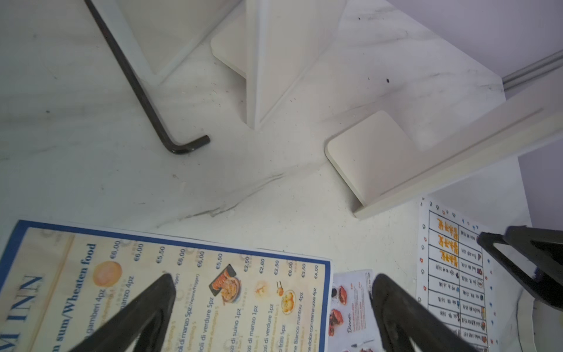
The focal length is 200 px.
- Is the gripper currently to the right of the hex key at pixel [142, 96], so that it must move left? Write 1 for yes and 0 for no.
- 1
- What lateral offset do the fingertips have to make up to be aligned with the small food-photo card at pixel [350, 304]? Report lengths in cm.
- Probably 9.2 cm right.
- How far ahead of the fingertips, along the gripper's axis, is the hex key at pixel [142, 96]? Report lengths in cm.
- Something like 14.7 cm.
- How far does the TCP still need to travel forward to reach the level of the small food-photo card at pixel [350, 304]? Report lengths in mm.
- Approx. 88 mm.
